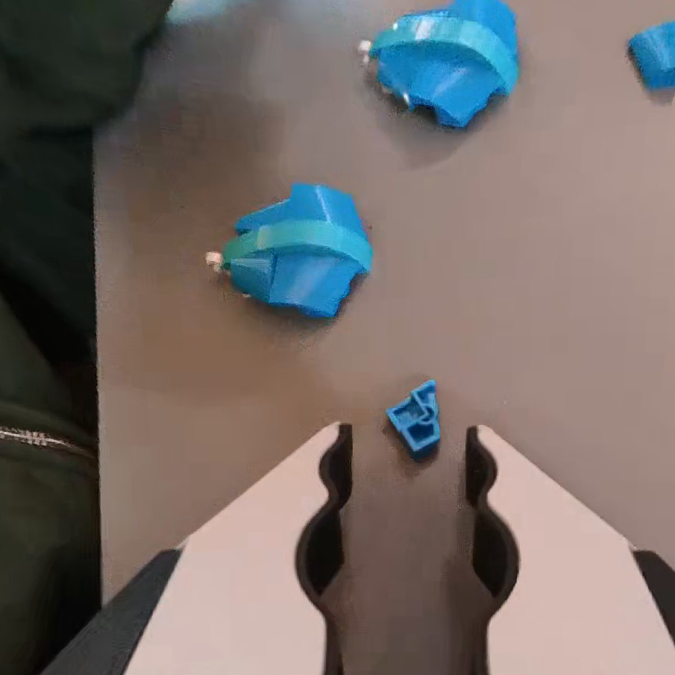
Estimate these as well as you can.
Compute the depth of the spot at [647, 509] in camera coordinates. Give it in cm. 12.6
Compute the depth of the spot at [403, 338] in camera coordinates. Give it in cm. 17.7
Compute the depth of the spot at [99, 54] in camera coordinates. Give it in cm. 26.4
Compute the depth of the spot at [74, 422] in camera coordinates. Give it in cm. 28.3
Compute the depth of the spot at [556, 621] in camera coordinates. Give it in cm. 7.1
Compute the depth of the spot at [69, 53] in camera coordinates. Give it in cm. 26.0
